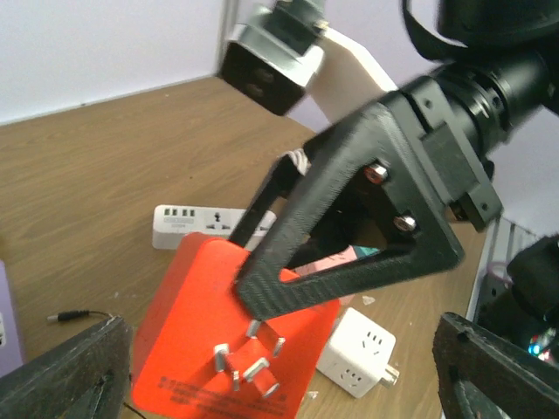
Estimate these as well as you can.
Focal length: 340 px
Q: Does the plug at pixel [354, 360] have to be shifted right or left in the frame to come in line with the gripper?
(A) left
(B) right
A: A
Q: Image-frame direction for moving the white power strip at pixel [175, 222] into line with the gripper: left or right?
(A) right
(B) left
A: A
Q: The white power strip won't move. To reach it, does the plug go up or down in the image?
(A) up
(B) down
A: A
